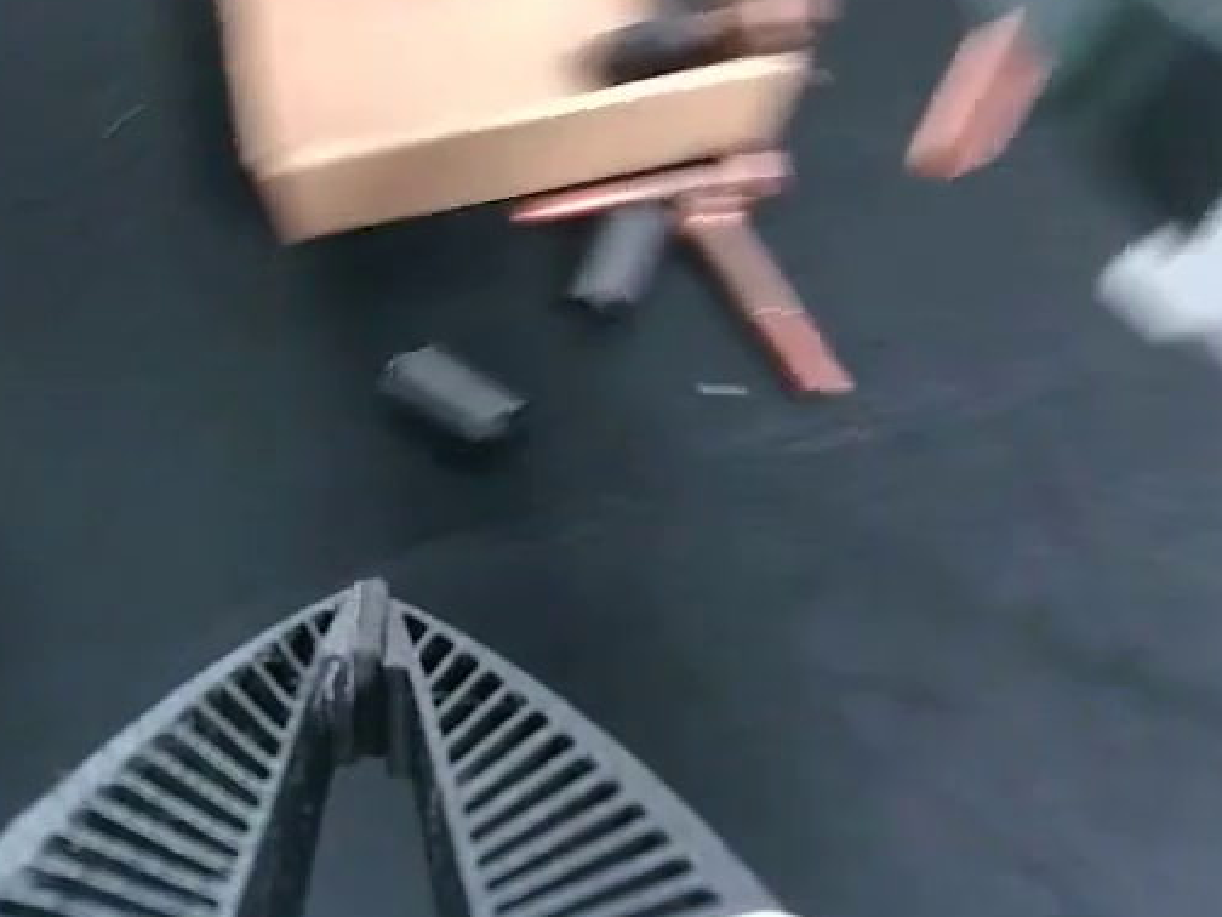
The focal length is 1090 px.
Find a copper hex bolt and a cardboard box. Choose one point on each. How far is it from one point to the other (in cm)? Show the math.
Copper hex bolt: at (716, 226), depth ≈ 35.1 cm
Cardboard box: at (403, 40), depth ≈ 38.3 cm
Offset in the image plane ≈ 12.5 cm
Depth offset = 38.3 − 35.1 = 3.2 cm
Straight-line distance = √(offset in the image plane² + depth offset²) = √(12.5² + 3.2²) = 12.9 cm
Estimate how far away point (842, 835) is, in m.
0.286
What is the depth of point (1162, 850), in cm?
28.2
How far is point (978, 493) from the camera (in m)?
0.318
